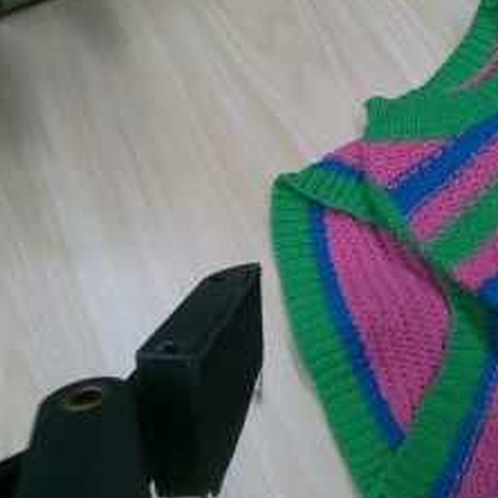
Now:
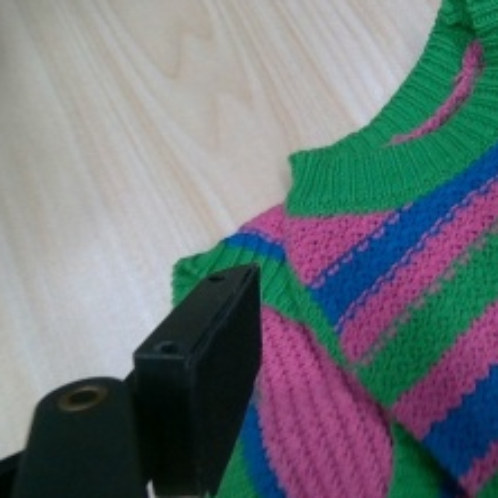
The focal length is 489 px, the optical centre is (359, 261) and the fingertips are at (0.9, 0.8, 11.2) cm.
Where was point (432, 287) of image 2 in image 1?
[480, 192]
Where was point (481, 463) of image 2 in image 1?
out of view
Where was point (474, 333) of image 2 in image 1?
out of view
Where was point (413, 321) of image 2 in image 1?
[466, 216]
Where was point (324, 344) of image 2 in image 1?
[396, 232]
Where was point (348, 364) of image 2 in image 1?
[417, 243]
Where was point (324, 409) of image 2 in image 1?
[395, 284]
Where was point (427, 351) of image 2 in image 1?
[477, 235]
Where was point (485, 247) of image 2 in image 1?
out of view
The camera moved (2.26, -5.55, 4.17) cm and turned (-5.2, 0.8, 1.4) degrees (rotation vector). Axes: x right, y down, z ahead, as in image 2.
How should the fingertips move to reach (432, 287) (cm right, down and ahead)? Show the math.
Same point in image 1: (480, 192)
Lens distortion: small
Corrected for the turn = (480, 192) rotated by (5.2, -0.8, -1.4) degrees = (473, 143)
Parallax in y = 143 - 287 = -144 px
Pixels from centre = 143 - 261 = -118 px
Depth = (focal length * move down - pixels from centre * move ahead) / parallax = (489 * (-5.55) - (-118) * 4.17) / (-144) = (-2713.95 - (-492.06)) / (-144) = -2221.89 / (-144) = 15.4 cm
Right of the camera = (x - centre x) * depth / focal length = (432 - 359) * 15.4 / 489 = 2.3 cm
Down from the camera = (y - centre y) * depth / focal length = (287 - 261) * 15.4 / 489 = 0.8 cm
Offset = (right, down, depth) - fingertips = (2.3, 0.8, 15.4) - (0.9, 0.8, 11.2) = (1.4, 0.0, 4.2) cm
Between the fingers? no
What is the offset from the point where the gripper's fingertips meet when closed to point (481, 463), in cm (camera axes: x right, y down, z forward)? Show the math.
Same point in image 1: out of view, so can't triangulate
Depth ~ 12.9 cm
Right of the camera = (x - centre x) * depth / focal length = (481 - 359) * 12.9 / 489 = 3.2 cm
Down from the camera = (y - centre y) * depth / focal length = (463 - 261) * 12.9 / 489 = 5.3 cm
Offset = (right, down, depth) - fingertips = (3.2, 5.3, 12.9) - (0.9, 0.8, 11.2) = (2.3, 4.5, 1.7) cm
Between the fingers? no
